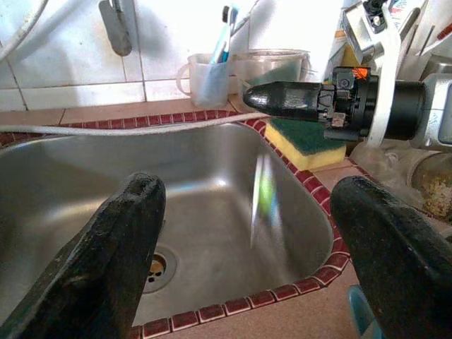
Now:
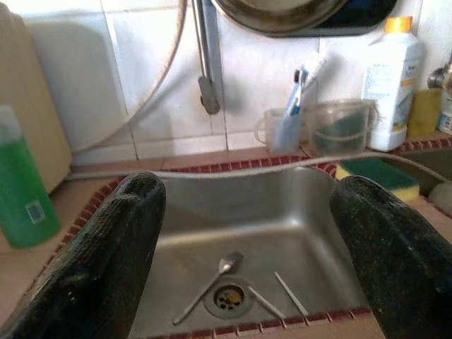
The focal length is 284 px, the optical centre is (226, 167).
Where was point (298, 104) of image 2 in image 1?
[226, 50]
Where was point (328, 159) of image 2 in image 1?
[257, 115]
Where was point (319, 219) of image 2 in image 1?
[247, 179]
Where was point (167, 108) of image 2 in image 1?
[61, 43]
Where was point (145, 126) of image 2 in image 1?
[31, 66]
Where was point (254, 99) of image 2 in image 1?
[176, 40]
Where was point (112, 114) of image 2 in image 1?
out of view
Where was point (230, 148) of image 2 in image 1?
[149, 99]
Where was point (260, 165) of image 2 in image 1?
[183, 120]
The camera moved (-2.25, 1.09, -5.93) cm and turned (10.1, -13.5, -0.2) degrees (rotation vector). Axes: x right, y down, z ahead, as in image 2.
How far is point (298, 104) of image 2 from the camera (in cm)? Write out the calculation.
Match in image 1: (226, 50)
Lens distortion: small
Without the rotation = (226, 50) rotated by (-10.1, 13.5, 0.2) degrees = (293, 103)
Disparity in x = 293 - 298 = -5 px, too small to triangulate
Depth ≈ 51.9 cm
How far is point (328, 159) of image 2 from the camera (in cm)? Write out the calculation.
Match in image 1: (257, 115)
Lens distortion: small
Without the rotation = (257, 115) rotated by (-10.1, 13.5, 0.2) degrees = (327, 165)
Disparity in y = 165 - 159 = 6 px, too small to triangulate
Depth ≈ 51.4 cm
